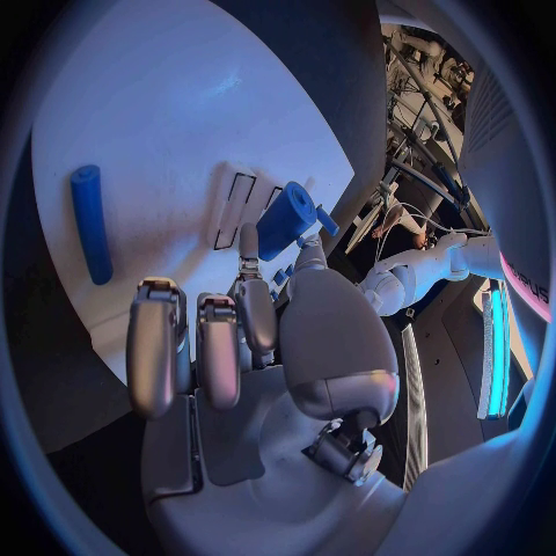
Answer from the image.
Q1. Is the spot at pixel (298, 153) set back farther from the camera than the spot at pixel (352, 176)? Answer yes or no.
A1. no

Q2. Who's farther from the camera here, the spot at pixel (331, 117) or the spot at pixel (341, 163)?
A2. spot at pixel (341, 163)

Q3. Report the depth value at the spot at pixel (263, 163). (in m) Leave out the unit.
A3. 0.11

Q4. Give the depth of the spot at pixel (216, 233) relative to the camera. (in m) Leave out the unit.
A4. 0.11

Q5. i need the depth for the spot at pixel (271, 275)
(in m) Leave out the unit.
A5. 0.28

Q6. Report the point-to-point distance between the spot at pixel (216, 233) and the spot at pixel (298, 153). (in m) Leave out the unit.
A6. 0.10

